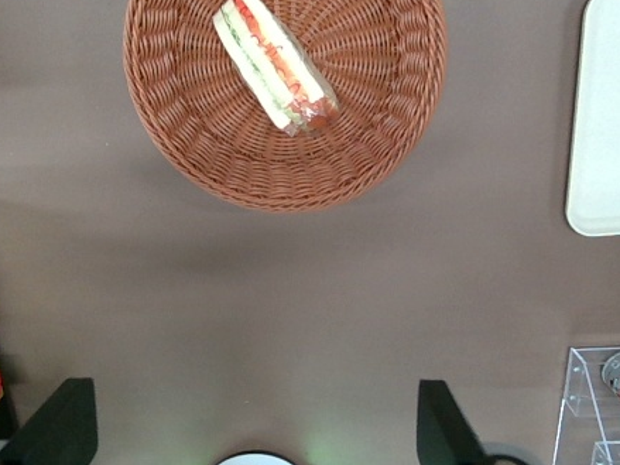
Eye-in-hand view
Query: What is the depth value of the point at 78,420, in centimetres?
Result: 13.8 cm
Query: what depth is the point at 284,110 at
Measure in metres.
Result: 0.436 m
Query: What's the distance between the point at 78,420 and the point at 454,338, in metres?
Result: 0.584 m
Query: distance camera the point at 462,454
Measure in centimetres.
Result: 11.5 cm
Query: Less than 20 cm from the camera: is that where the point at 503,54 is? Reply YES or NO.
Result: NO
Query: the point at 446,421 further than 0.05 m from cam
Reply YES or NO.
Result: YES
